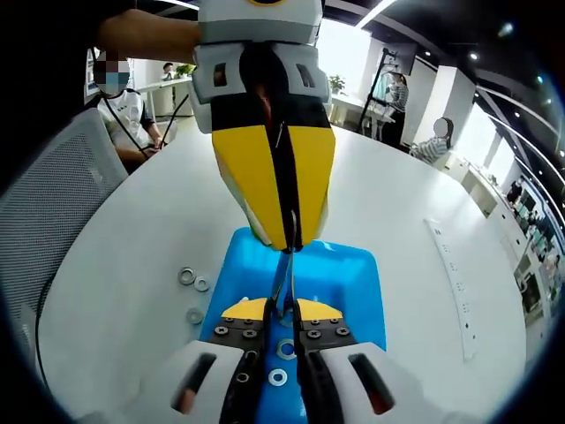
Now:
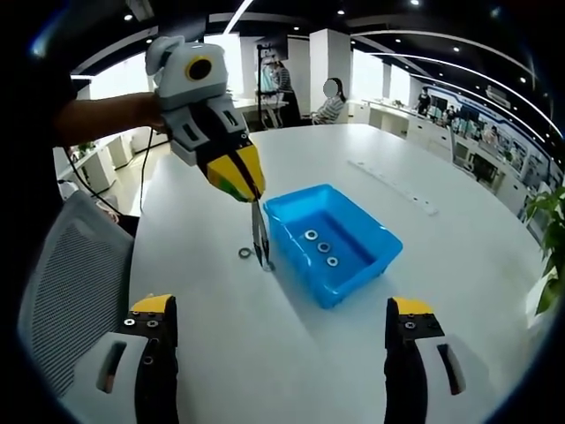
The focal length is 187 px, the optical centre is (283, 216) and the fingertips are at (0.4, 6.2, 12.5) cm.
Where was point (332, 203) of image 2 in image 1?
[357, 282]
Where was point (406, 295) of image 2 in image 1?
out of view
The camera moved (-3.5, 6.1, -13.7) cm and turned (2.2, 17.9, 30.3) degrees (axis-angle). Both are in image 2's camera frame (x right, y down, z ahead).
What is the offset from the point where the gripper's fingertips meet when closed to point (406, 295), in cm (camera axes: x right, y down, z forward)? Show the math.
Match in image 1: out of view, so can't triangulate
Depth by eye: about 19.4 cm
Right of the camera: about 16.5 cm
Down from the camera: about 10.6 cm
From the fingertips = (right, down, depth) - fingertips = (16.5, 10.6, 19.4) - (0.4, 6.2, 12.5) = (16.1, 4.4, 6.9) cm
Would the fingertips close on that exact spot? no
